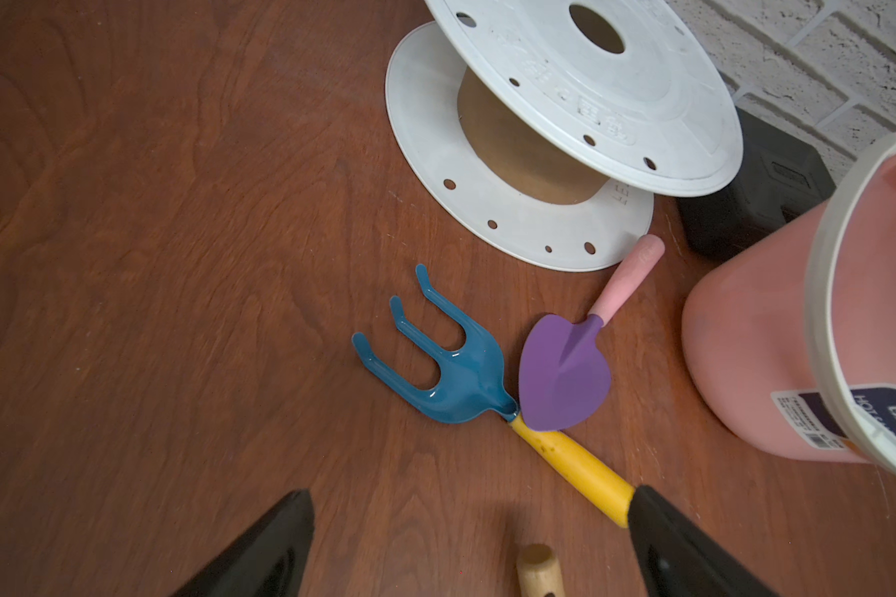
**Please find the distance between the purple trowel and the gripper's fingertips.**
168mm

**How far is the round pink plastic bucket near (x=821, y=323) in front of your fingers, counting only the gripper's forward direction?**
101mm

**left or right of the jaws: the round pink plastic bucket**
right

